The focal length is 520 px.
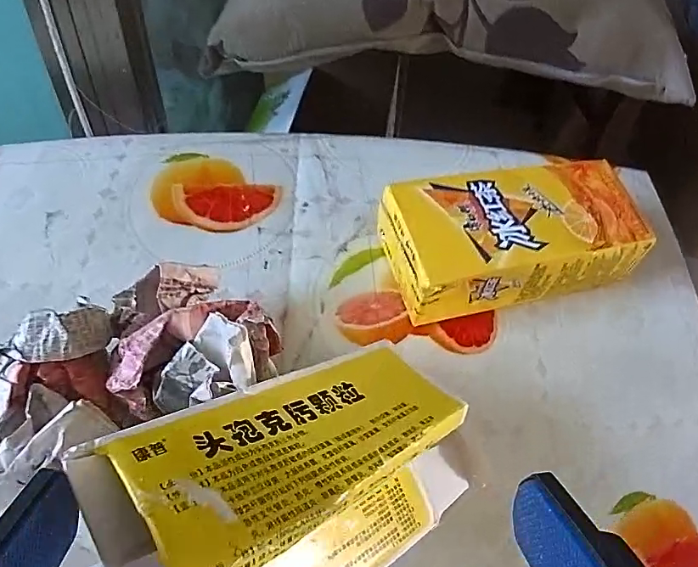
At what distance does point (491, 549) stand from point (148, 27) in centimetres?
36.6

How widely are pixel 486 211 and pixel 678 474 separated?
15.6 cm

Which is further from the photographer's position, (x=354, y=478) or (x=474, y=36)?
(x=474, y=36)

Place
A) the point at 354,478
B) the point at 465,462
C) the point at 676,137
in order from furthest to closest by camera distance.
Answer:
the point at 676,137, the point at 465,462, the point at 354,478

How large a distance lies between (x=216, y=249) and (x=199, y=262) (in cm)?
1.1

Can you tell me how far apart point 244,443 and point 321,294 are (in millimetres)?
128

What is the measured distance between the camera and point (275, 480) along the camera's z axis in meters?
0.113

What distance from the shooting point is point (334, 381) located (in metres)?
0.154

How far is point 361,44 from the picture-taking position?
0.461 metres

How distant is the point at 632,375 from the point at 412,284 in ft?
0.401

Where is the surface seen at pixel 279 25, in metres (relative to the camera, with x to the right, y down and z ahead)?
(-0.059, -0.247, 0.454)

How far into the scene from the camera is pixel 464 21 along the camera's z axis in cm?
44.8

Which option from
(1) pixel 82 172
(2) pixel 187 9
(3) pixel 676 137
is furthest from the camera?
(3) pixel 676 137

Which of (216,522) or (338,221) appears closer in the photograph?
(216,522)

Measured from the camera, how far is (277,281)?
0.245m

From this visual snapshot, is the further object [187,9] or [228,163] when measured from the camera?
[187,9]

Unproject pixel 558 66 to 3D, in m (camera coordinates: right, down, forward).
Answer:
(0.210, -0.215, 0.460)

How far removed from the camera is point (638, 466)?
20.5cm

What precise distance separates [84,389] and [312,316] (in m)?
0.110

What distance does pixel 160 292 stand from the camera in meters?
0.187

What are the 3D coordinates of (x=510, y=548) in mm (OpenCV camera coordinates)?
(67, 103, 183)

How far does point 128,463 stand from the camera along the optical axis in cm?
10.1

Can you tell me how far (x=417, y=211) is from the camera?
225 millimetres
